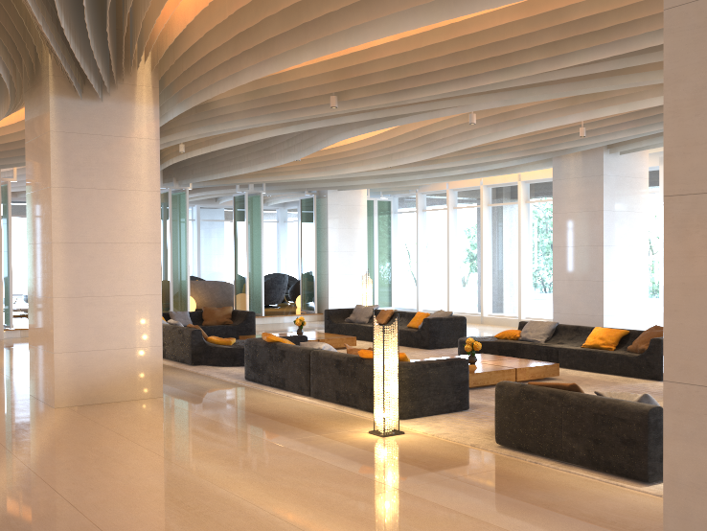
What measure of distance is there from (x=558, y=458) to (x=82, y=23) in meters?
5.98

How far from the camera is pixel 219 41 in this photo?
843 cm

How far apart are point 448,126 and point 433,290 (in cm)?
1031

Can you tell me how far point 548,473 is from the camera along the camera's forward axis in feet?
21.1

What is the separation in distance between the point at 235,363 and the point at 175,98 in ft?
14.4

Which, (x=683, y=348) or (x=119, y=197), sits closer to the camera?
(x=683, y=348)

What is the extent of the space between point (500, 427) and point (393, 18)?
11.7 ft

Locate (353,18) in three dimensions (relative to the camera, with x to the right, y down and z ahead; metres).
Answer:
(0.00, -2.03, 7.04)

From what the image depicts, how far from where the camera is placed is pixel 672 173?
2771 mm

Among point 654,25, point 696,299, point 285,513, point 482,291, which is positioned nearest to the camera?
point 696,299

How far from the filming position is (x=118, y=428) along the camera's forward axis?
8.61m

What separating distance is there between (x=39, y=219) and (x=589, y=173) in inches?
365

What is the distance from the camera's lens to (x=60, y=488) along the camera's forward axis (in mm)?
6405

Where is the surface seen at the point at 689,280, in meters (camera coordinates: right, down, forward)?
(1.10, 0.05, 2.72)

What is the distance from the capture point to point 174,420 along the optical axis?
9.01 metres

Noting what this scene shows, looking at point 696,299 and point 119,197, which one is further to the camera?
point 119,197

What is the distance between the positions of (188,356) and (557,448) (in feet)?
26.2

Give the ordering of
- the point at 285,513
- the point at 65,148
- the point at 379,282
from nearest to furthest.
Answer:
1. the point at 285,513
2. the point at 65,148
3. the point at 379,282

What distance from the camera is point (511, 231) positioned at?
20654 mm

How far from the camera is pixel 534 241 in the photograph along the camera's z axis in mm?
19972

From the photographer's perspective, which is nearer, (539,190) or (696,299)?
(696,299)

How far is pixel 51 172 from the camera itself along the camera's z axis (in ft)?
32.4

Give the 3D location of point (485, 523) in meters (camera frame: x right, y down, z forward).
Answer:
(0.83, 1.62, 5.27)
